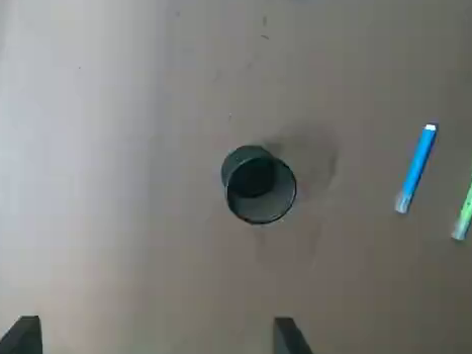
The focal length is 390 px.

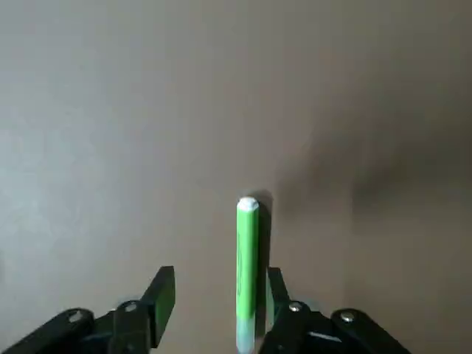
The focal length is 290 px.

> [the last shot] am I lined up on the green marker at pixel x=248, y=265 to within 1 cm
Nope
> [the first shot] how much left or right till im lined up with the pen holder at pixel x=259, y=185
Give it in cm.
right 11.7
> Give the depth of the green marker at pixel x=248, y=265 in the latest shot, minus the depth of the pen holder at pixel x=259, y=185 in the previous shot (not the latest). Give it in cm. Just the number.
-34.0
